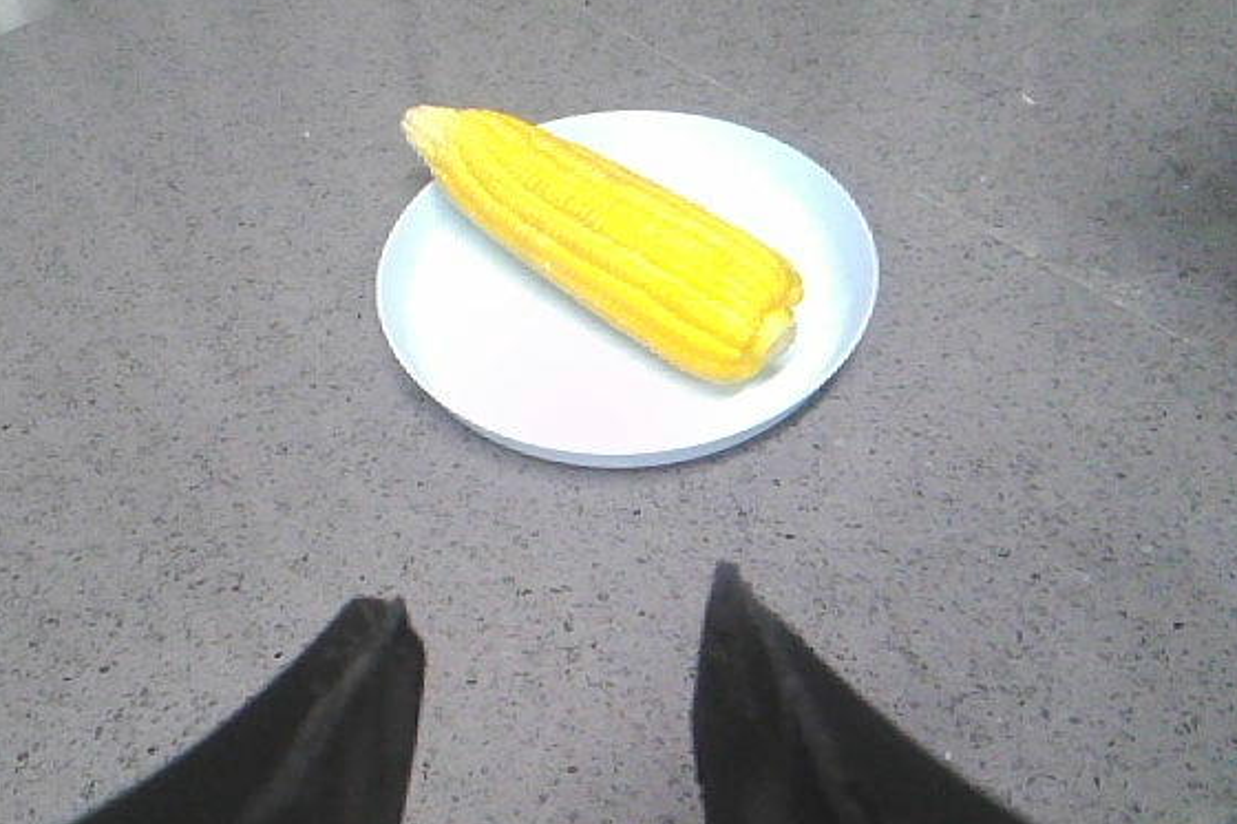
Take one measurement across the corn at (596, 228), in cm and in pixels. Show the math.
Physical size ≈ 4.8 cm
Opposite edges: (563, 288), (630, 170)
Apparent size = √((630 − 563)² + (288 − 170)²) = 136 px
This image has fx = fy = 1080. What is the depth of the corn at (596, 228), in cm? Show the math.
Depth = focal length × physical size / apparent size = 1080 × 4.8 / 136 = 38.1 cm
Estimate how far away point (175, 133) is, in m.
0.52
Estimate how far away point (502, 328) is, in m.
0.41
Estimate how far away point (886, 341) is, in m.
0.39
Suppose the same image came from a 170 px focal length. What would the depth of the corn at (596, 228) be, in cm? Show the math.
Depth = focal length × physical size / apparent size = 170 × 4.8 / 136 = 6.0 cm
